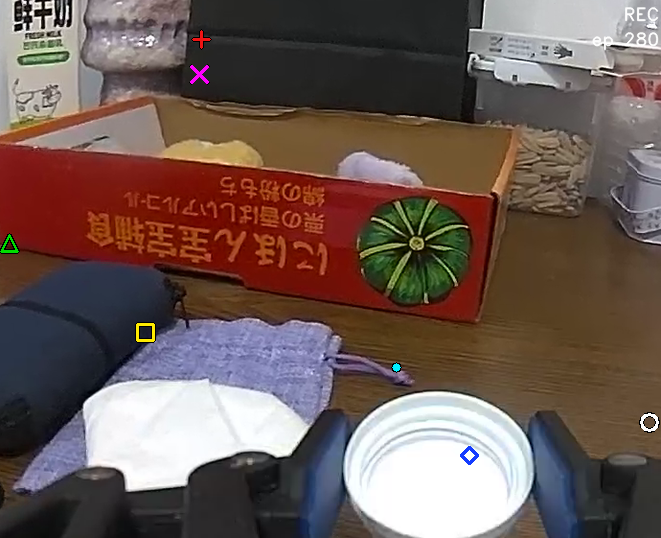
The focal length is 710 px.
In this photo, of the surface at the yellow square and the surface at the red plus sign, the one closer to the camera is the surface at the yellow square.
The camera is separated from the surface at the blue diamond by 0.131 meters.
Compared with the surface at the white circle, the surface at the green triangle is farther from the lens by 0.168 meters.
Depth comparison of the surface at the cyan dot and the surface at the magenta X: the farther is the surface at the magenta X.
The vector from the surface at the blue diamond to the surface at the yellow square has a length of 0.220 meters.
